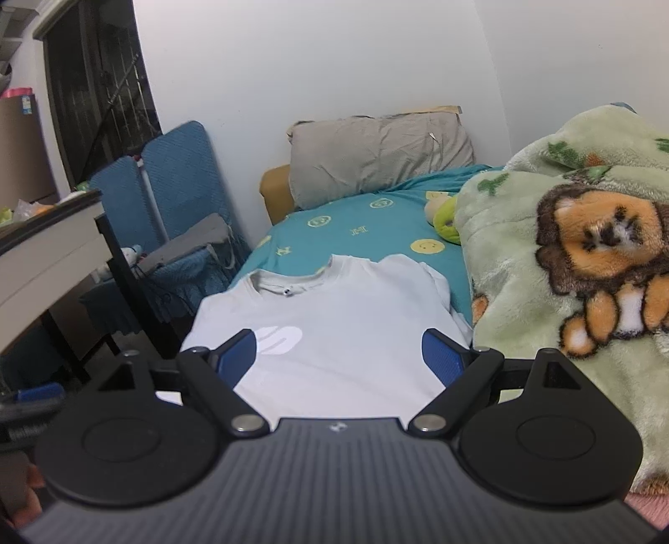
Ranking the green lion-print blanket at (576,260) and the white T-shirt at (335,331) by distance from the camera, which comes out farther?
[a] the white T-shirt [b] the green lion-print blanket
[a]
Can you estimate how far the spot at pixel (568,350) is from the green lion-print blanket at (576,260)?
[a] 53 mm [b] 76 mm
[b]
Tell me if the spot at pixel (491,216) is nearer to the camera than 200 mm.
[a] Yes [b] No
[b]
What is the distance between the camera and the spot at pixel (478,341)?
[a] 152 mm [b] 261 mm
[b]
For the log: distance between the white T-shirt at (335,331) and the spot at pixel (478,341)?
[a] 108 mm [b] 57 mm [c] 203 mm
[c]
The spot at pixel (533,33) is it farther from camera than the spot at pixel (568,350)?
[a] Yes [b] No
[a]
Say whether the spot at pixel (161,147) sits closer to the lens than the spot at pixel (541,202) does.
[a] No [b] Yes
[a]
